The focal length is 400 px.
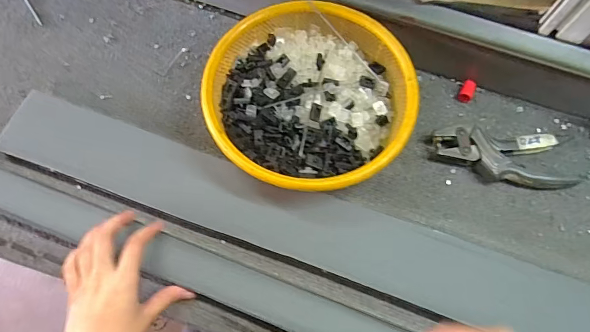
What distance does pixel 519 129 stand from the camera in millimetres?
531

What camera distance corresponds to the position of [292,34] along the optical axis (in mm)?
511

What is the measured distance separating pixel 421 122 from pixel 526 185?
0.470ft

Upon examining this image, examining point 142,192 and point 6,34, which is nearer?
point 142,192

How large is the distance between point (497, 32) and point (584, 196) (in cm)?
22.7

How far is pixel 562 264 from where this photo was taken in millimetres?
467

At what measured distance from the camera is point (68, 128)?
0.506 meters

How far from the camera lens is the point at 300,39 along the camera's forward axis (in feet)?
1.676

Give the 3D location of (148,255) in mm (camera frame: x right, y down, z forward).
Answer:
(-157, 96, 433)

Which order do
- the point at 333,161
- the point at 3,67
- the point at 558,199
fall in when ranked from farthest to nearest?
the point at 3,67, the point at 558,199, the point at 333,161

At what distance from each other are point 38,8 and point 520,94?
681 millimetres

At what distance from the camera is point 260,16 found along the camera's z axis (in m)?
0.477

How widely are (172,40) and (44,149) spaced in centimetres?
21.8

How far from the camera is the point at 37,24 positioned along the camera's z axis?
1.864ft

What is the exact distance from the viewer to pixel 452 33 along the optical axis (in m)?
0.507

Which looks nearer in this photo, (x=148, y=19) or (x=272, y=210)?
(x=272, y=210)

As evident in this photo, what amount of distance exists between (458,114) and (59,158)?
1.650ft

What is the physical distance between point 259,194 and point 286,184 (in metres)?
0.067

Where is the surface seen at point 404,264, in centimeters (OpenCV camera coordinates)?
(12.0, 10.9, 44.3)

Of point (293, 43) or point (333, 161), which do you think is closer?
point (333, 161)

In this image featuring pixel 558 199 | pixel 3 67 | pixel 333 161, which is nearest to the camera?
pixel 333 161

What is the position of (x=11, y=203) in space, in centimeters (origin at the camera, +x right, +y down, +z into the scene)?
(-33.0, 4.4, 47.0)

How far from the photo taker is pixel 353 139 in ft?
1.528
